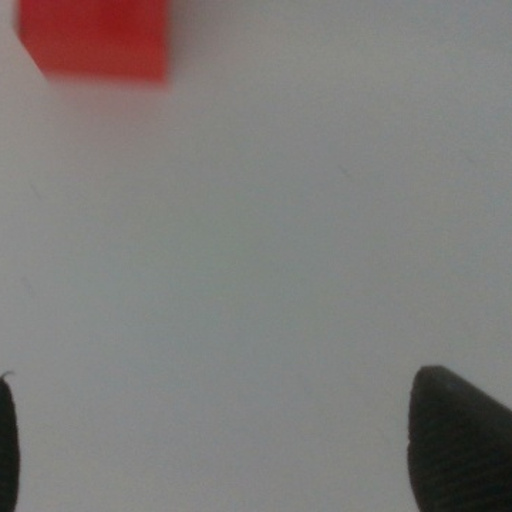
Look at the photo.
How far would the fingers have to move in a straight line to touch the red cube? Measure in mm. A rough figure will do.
Approximately 155 mm

